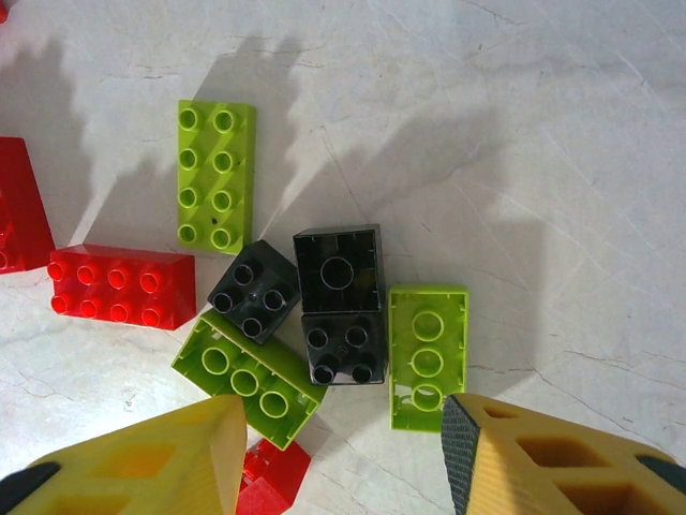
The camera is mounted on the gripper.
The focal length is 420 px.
Operator: What distance along the pointing axis separates the jaws from the red studded plastic brick at <103, 283>? A rough figure will do. Don't use digits.
Robot: four inches
Operator: My fingers need to get to the lime green lego at <215, 131>. Left or right, up or down, forward or back, by how much each? A rough figure will do. Don't use digits.
Robot: left two inches; up two inches; forward four inches
Operator: The red lego at <27, 244> within 13 inches of the fingers' ends?
Robot: yes
Operator: My fingers vs the red studded plastic brick at <103, 283>: how far apart, left to right? A rough figure will do. Don't use digits.
Robot: left four inches
